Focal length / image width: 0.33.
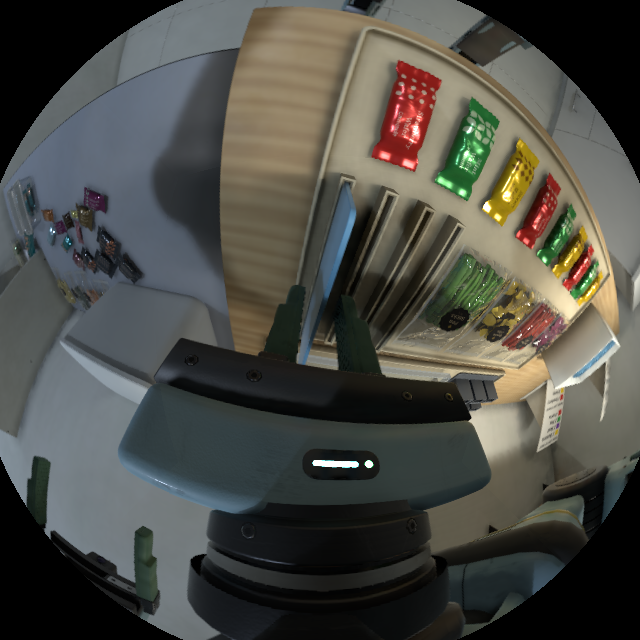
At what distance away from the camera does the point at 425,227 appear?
0.461ft

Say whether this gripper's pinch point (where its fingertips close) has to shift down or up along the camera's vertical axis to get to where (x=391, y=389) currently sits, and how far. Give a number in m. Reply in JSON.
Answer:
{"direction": "down", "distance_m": 0.037}

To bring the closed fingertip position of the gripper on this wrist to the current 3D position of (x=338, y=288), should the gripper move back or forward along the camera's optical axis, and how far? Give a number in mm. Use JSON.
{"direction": "forward", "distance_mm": 67}

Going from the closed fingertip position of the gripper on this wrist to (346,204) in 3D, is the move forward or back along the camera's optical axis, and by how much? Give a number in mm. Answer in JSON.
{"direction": "back", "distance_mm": 55}

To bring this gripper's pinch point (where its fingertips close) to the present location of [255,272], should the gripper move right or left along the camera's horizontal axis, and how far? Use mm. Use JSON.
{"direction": "left", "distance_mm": 70}

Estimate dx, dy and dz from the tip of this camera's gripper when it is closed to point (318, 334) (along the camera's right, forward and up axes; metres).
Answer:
(-0.002, 0.126, -0.032)

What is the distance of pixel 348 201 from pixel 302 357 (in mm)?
135

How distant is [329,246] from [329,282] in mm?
43

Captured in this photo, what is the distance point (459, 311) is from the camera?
20.1 centimetres

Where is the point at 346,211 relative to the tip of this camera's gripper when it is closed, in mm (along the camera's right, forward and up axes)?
(13, -60, 40)

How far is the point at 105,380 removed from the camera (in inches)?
9.96

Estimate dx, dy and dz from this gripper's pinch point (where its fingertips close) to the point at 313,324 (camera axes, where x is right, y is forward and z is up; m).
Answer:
(-0.005, -0.008, -0.016)

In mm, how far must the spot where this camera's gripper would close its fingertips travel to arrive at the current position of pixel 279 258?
79

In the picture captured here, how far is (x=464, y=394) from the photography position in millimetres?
341

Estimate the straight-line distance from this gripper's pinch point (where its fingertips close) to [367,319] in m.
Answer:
0.092

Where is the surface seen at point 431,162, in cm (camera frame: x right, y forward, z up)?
(8.6, 11.3, 12.1)

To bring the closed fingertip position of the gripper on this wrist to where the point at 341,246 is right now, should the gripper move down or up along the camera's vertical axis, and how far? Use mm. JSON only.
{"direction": "up", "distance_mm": 22}

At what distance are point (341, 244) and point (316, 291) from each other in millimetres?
82

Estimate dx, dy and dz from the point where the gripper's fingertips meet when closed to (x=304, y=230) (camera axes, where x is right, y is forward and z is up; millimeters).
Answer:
(-14, 24, 67)

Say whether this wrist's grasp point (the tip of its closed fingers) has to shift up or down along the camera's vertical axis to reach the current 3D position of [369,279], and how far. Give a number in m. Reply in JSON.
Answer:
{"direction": "up", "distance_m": 0.028}
